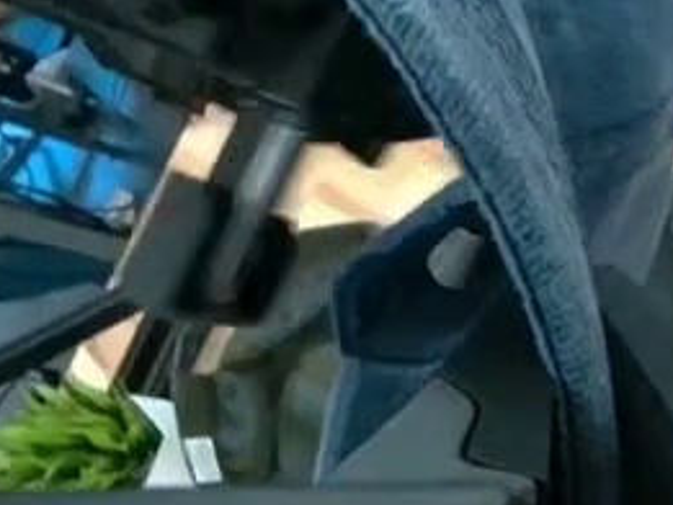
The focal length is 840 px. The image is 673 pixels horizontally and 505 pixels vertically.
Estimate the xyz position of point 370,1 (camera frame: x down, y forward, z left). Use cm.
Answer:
(-2.3, 7.4, -0.3)

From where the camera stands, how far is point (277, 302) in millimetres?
256

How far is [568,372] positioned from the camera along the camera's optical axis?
7.4cm

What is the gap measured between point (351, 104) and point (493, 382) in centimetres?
14.7

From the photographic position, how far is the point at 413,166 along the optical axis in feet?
1.960

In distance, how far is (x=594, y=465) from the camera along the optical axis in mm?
77

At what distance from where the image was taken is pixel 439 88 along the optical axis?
0.073m

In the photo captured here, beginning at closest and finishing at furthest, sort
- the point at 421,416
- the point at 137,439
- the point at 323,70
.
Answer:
the point at 421,416 < the point at 323,70 < the point at 137,439

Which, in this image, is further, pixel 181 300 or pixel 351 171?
pixel 351 171

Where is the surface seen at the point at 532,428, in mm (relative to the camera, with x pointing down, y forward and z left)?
(13, 63, -15)

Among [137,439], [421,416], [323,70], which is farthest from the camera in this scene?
[137,439]

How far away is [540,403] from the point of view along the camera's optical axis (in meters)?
0.067

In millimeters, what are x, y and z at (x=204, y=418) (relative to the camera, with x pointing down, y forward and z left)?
(108, 589, 82)

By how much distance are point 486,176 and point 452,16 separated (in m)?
0.016

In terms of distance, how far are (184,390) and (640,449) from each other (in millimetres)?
532

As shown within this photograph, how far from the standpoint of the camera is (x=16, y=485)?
0.597m

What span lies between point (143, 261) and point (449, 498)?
0.605ft

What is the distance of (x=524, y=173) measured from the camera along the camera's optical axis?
0.074 m

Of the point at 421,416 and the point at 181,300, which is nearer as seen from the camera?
the point at 421,416

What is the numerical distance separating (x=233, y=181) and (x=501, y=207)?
0.157 m

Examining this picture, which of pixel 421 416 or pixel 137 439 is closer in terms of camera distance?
pixel 421 416

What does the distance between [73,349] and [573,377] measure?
62.5 cm

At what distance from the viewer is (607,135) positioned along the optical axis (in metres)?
0.116
